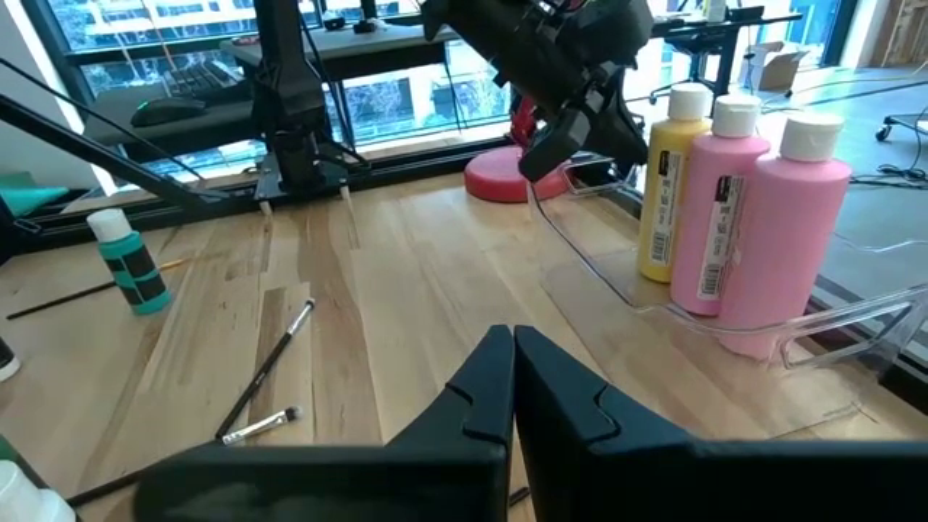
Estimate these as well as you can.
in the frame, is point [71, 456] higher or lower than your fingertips lower
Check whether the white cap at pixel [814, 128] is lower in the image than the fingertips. no
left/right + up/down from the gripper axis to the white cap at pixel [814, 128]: 17.6 cm right / 3.4 cm up
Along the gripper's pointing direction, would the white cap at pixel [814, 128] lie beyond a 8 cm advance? yes
